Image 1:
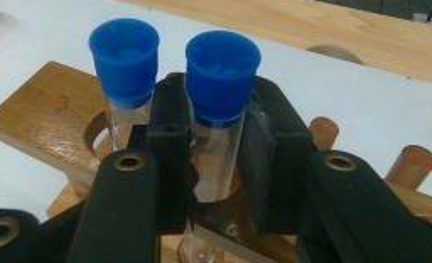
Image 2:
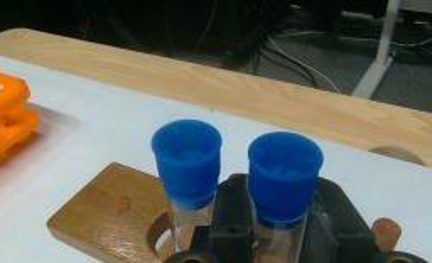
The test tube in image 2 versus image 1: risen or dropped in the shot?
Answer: Dropped
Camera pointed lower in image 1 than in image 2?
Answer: Yes
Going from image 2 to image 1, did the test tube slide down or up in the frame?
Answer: Up
